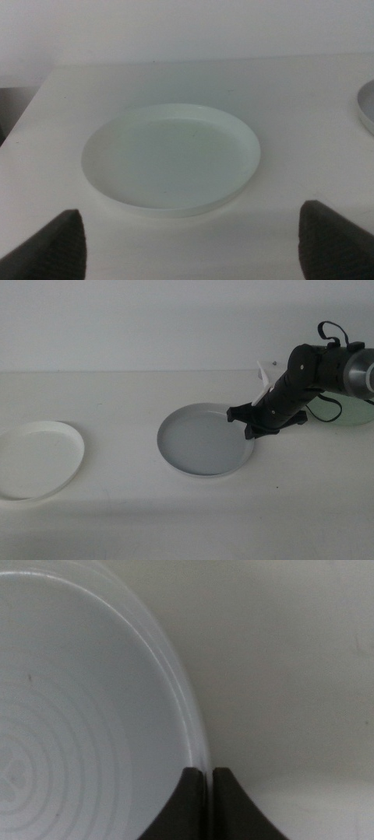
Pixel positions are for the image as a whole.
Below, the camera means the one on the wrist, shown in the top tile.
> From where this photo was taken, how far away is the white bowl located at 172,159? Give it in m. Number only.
0.387
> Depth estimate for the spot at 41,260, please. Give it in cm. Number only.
8.7
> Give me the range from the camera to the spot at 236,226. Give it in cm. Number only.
30.7
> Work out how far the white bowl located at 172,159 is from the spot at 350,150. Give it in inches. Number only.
7.8
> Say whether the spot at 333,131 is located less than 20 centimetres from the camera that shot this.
no
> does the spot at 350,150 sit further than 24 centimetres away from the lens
yes
